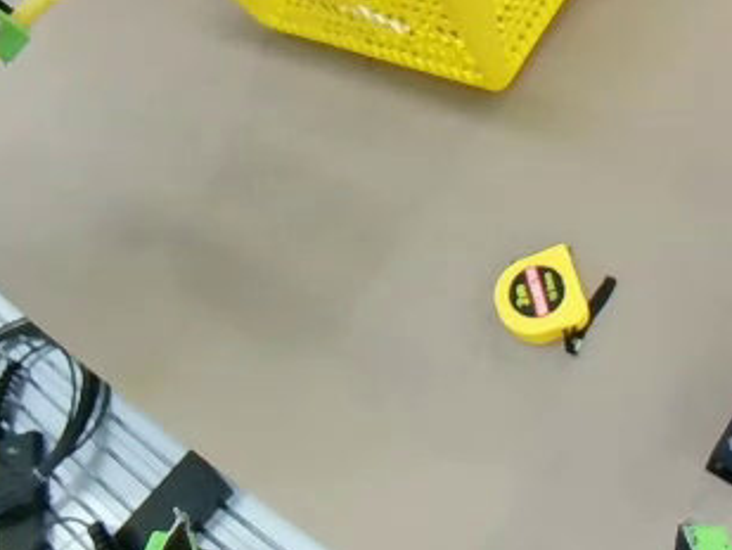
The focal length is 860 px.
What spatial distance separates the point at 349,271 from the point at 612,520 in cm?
29.6

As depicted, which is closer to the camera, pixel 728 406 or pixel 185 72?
pixel 728 406

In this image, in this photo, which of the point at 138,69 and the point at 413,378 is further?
the point at 138,69

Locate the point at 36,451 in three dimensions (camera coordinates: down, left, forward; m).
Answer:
(0.165, 0.312, 0.766)

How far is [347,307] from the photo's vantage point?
2.236ft

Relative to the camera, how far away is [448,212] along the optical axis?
0.672 metres

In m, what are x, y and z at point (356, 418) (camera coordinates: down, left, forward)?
(0.106, 0.008, 0.634)

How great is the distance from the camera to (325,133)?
780mm

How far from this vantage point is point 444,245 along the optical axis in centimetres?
66.2

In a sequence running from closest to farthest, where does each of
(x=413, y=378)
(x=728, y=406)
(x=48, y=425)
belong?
(x=728, y=406) < (x=413, y=378) < (x=48, y=425)

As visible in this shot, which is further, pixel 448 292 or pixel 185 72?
pixel 185 72

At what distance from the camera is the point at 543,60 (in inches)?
27.03

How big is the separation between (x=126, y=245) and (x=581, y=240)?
0.455 m

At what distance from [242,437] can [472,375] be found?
0.197 meters

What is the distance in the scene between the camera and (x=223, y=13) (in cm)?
93.3

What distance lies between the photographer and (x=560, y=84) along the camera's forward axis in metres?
0.672

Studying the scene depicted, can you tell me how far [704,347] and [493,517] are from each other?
0.177 metres

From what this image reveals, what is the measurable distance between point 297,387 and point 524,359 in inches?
7.35

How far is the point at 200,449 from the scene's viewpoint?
68.6 cm

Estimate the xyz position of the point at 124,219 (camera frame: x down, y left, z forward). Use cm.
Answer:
(-5.7, 24.6, 85.4)

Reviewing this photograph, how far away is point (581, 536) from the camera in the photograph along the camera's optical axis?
0.512 meters

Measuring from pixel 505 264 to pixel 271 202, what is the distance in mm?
248

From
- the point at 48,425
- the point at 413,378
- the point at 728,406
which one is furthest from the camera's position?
the point at 48,425
